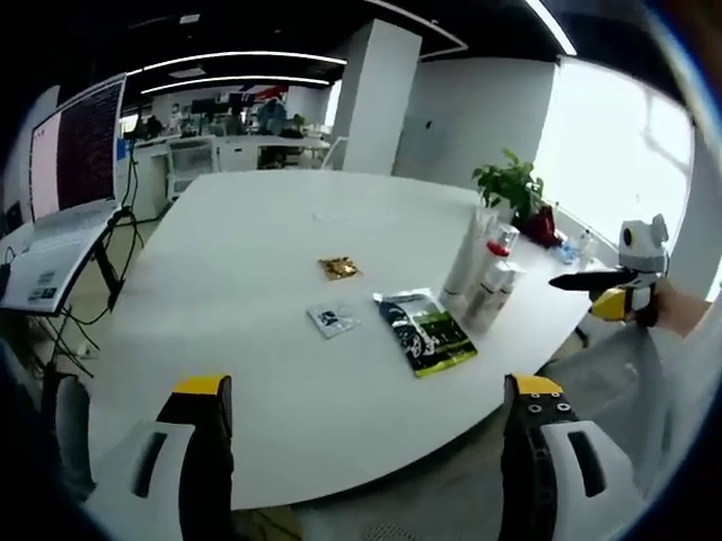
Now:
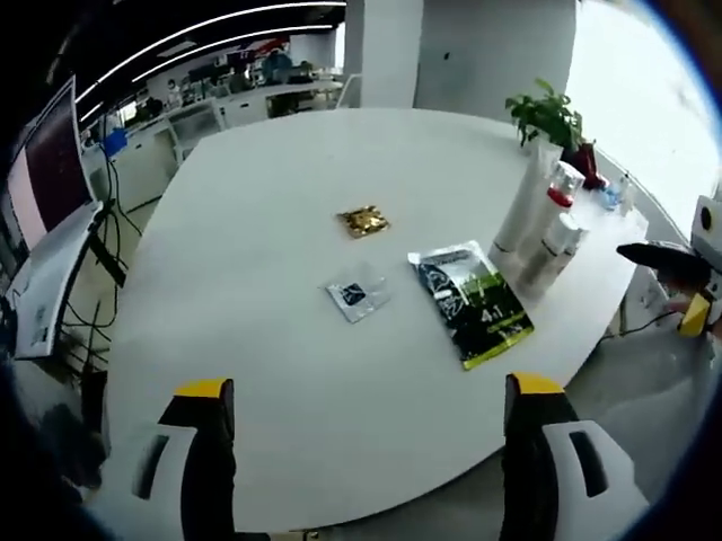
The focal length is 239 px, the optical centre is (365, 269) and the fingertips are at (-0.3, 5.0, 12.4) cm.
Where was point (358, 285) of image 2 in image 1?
[332, 312]
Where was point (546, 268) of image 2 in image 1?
[486, 304]
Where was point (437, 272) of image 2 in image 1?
[396, 308]
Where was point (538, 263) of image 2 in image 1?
[479, 300]
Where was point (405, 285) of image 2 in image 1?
[370, 316]
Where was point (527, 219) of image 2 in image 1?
[471, 268]
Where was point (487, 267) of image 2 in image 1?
[437, 307]
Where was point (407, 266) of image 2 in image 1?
[372, 303]
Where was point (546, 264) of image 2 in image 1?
[485, 300]
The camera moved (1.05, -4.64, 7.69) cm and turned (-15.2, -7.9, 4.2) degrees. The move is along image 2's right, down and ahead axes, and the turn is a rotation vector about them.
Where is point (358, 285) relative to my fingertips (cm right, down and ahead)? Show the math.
Same point in image 1: (332, 312)
Lens distortion: small
With the camera's turn undone = (332, 312) rotated by (15.2, 7.9, -4.2) degrees = (366, 249)
Disparity in y = 249 - 285 = -36 px
Pixels from centre = 249 - 269 = -20 px
Depth = (focal length · move down - pixels from centre · move ahead) / disparity = (239 · (-4.64) - (-20) · 7.69) / (-36) = (-1108.96 - (-153.8)) / (-36) = -955.16 / (-36) = 26.5 cm
Right of the camera = (x - centre x) · depth / focal length = (358 - 365) · 26.5 / 239 = -0.8 cm
Down from the camera = (y - centre y) · depth / focal length = (285 - 269) · 26.5 / 239 = 1.8 cm
From the fingertips = (right, down, depth) - fingertips = (-0.8, 1.8, 26.5) - (-0.3, 5.0, 12.4) = (-0.5, -3.2, 14.1) cm
Would the fingertips close on that exact spot? no
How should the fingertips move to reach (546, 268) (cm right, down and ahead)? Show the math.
Same point in image 1: (486, 304)
Lens distortion: too large to triangulate
Estimated depth ≈ 22.9 cm
Right of the camera ≈ 22.0 cm
Down from the camera ≈ -0.1 cm
From the fingertips = (right, down, depth) - fingertips = (22.0, -0.1, 22.9) - (-0.3, 5.0, 12.4) = (22.3, -5.1, 10.5) cm
Would the fingertips close on that exact spot? no
